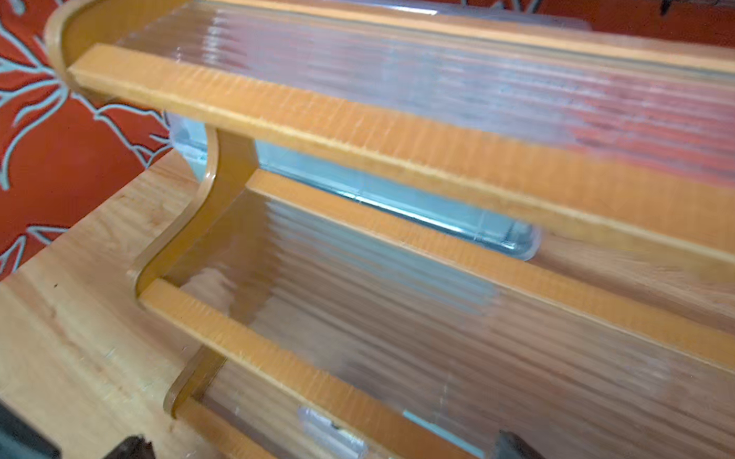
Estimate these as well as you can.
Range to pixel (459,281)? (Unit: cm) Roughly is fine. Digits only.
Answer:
25
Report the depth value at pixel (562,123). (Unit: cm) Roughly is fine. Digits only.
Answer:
13
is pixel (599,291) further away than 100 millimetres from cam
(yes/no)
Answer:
Yes.
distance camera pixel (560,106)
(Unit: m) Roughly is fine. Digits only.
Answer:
0.14
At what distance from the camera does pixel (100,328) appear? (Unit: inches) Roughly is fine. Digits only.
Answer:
15
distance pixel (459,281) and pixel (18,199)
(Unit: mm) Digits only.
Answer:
603
